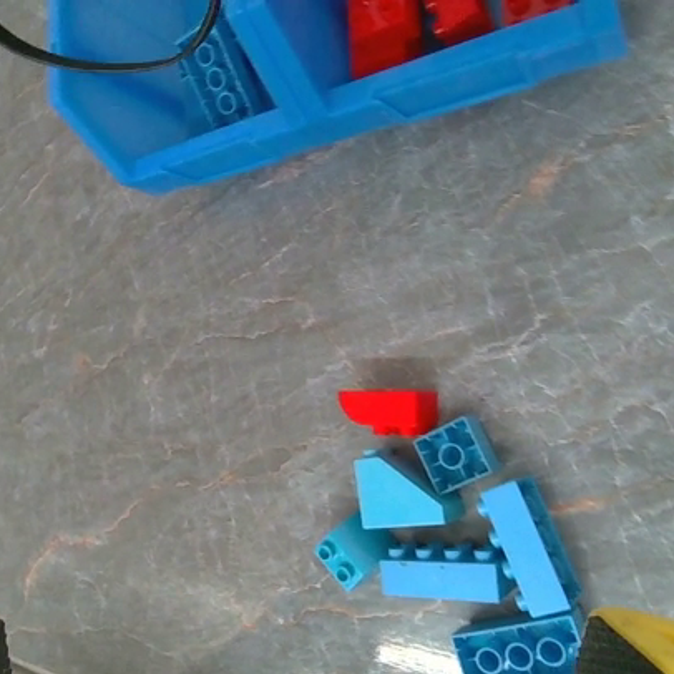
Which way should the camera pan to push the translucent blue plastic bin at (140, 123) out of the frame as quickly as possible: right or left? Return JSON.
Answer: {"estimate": "right"}
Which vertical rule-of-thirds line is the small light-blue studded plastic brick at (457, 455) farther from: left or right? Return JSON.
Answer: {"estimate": "left"}
